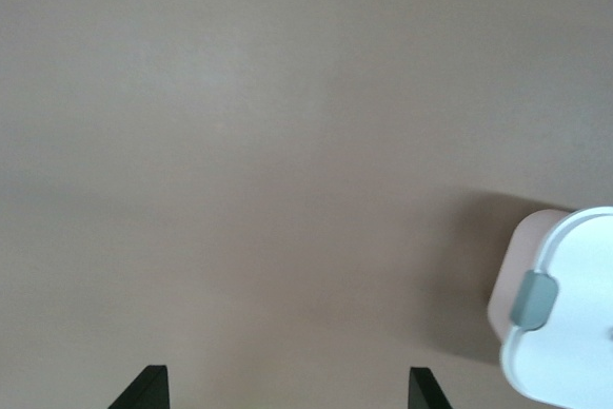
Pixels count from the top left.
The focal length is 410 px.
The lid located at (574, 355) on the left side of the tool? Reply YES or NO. NO
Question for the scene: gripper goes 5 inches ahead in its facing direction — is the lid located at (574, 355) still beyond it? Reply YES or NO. YES
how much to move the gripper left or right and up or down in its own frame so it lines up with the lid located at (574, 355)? right 12.0 inches, then down 4.0 inches
